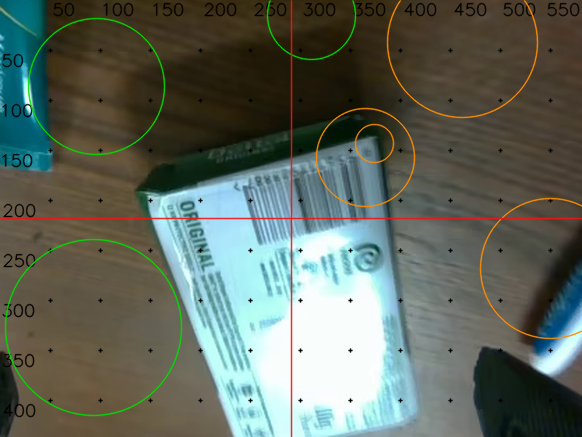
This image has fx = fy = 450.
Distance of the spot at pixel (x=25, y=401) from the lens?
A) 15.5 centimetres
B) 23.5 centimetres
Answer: A)
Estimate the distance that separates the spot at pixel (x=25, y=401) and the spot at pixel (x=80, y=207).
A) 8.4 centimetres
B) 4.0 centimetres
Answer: A)
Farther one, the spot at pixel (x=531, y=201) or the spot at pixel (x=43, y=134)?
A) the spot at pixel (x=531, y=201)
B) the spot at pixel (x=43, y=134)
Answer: A)
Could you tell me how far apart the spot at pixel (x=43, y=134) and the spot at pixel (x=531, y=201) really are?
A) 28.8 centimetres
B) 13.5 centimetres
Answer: B)
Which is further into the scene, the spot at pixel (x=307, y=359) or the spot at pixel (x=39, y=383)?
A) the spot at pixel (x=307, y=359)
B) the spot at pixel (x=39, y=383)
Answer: B)
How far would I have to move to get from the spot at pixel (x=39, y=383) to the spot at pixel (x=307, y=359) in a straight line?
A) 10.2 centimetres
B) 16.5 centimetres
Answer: A)
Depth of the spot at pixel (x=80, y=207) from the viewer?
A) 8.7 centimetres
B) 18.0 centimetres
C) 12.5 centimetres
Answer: C)
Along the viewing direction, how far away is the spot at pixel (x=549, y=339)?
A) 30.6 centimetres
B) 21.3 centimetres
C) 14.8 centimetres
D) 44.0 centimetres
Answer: C)
